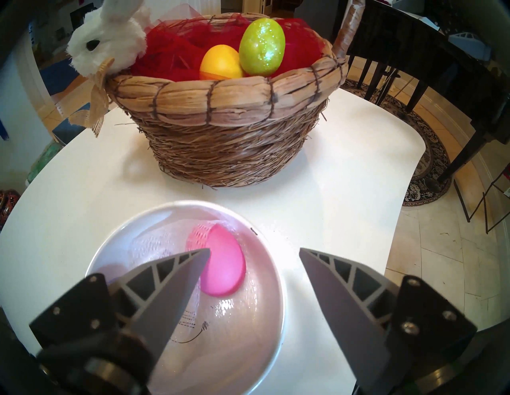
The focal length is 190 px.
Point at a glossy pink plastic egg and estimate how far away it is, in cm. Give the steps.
Pixel: (224, 269)
Endpoints: (203, 223), (231, 294)
Apparent span = sqrt((231 - 203)**2 + (294 - 223)**2) = 76 px
Real span ~ 5.5 cm
Depth = focal length * real span / apparent span = 190 * 5.5 / 76 = 13.8 cm
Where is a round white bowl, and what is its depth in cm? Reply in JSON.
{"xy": [272, 325], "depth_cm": 11.0}
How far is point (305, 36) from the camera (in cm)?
18.0
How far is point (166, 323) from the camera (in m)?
0.07
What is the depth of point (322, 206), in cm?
21.6
